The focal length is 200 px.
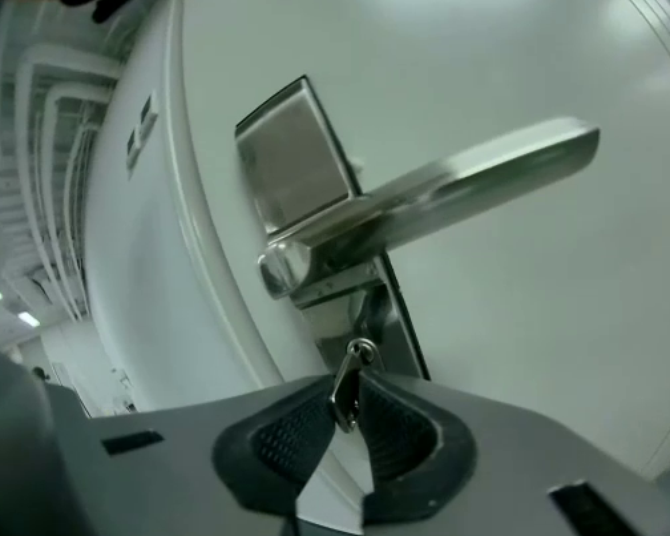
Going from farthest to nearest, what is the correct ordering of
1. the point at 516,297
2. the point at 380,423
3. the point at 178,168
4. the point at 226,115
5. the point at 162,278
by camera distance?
the point at 162,278, the point at 178,168, the point at 226,115, the point at 516,297, the point at 380,423

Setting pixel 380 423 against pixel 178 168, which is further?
pixel 178 168

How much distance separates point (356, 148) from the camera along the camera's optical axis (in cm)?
12.4

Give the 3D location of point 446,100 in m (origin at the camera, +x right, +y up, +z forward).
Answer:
(0.070, 0.110, 0.098)

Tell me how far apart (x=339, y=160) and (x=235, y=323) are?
0.711 feet

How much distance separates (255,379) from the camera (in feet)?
0.79

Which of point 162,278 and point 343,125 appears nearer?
point 343,125

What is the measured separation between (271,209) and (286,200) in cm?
1.5

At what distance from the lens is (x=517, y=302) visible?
0.344 feet

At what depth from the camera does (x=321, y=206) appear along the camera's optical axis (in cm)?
12.9

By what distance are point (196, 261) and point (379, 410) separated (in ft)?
0.89

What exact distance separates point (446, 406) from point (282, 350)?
15.2 centimetres

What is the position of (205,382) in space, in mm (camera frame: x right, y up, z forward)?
(-284, -245, 359)

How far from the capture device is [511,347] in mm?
110

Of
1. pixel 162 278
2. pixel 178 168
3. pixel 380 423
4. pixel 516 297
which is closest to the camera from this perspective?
pixel 380 423

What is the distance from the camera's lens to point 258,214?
0.16 metres

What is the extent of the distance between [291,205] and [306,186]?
0.02 m

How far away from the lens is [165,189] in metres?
0.29

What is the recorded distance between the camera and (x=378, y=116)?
0.12 metres

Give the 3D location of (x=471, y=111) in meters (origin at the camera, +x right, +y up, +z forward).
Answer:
(0.085, 0.102, 0.094)

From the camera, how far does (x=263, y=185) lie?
14.3 cm

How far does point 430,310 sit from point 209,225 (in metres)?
0.25

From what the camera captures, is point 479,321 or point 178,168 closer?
point 479,321
